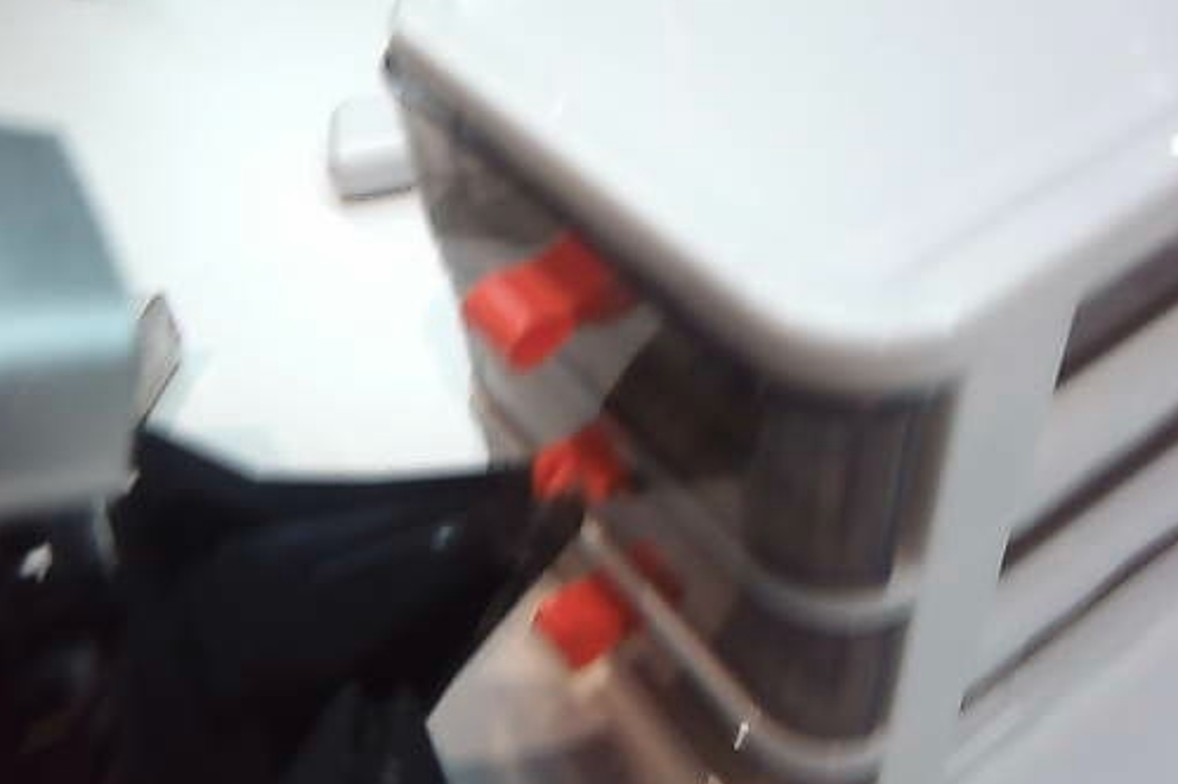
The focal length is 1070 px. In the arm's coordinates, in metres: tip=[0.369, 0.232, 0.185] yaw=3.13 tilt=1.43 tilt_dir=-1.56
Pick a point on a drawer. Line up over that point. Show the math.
Drawer: at (843, 107)
Going straight down, the gripper lands at: (388, 758)
Offset right in the picture ≈ 0.063 m
Offset up in the picture ≈ 0.097 m
Picture right, in the arm's axes = (cos(yaw), sin(yaw)) = (cos(3.13), sin(3.13)) = (-1.000, 0.012)
Picture up, in the arm's axes = (-sin(yaw), cos(yaw)) = (-0.012, -1.000)
Move = offset right × picture right + offset up × picture up = 0.063 × (-1.000, 0.012) + 0.097 × (-0.012, -1.000) = (-0.064, -0.096) m
Goal = tip + move = (0.369, 0.232) + (-0.064, -0.096) = (0.305, 0.136) m
Distance to move = √((-0.064)² + (-0.096)²) = 0.115 m
Already lined up (within 0.02 m)? 0.115 ≥ 0.02, so no
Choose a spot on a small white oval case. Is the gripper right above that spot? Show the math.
Small white oval case: at (371, 145)
Going straight down, the gripper lands at: (388, 758)
Offset right in the picture ≈ -0.057 m
Offset up in the picture ≈ 0.325 m
Picture right, in the arm's axes = (cos(yaw), sin(yaw)) = (cos(3.13), sin(3.13)) = (-1.000, 0.012)
Picture up, in the arm's axes = (-sin(yaw), cos(yaw)) = (-0.012, -1.000)
Move = offset right × picture right + offset up × picture up = -0.057 × (-1.000, 0.012) + 0.325 × (-0.012, -1.000) = (0.053, -0.326) m
Goal = tip + move = (0.369, 0.232) + (0.053, -0.326) = (0.422, -0.094) m
Distance to move = √(0.053² + (-0.326)²) = 0.330 m
Lined up (within 0.02 m)? 0.330 ≥ 0.02, so no
